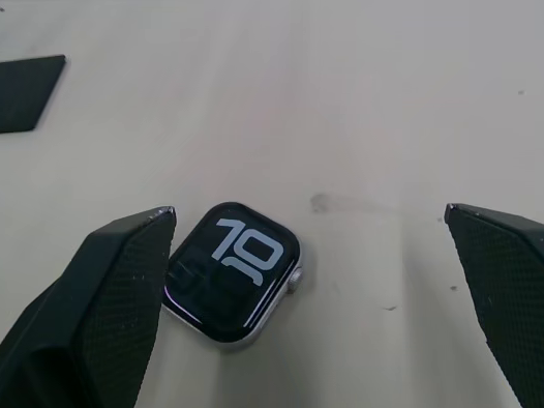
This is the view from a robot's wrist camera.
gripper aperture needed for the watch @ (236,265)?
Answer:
34 mm
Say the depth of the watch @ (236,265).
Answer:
120 mm
